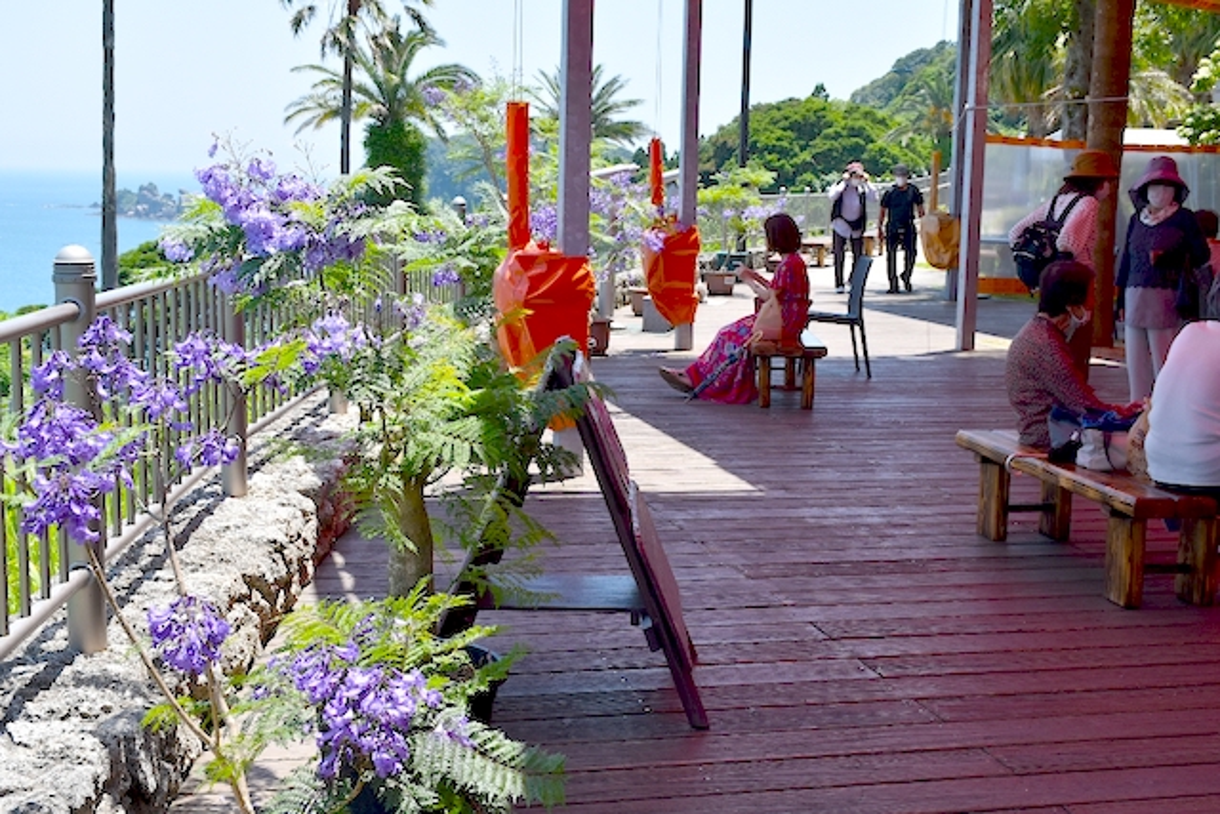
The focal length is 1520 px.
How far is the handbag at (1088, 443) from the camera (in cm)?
525.8
